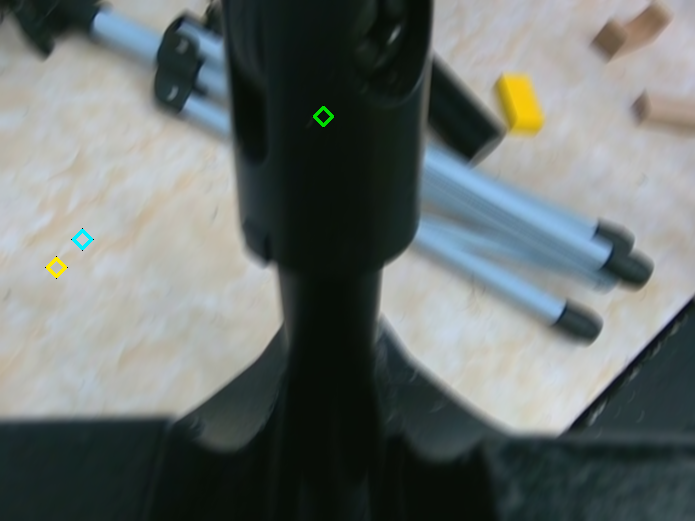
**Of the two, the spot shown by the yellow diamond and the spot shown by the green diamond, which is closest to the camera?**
The spot shown by the green diamond is closest.

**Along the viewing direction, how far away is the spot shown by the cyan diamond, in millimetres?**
It's roughly 299 mm from the lens.

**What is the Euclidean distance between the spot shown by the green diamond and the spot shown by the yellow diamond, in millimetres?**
274 mm or so.

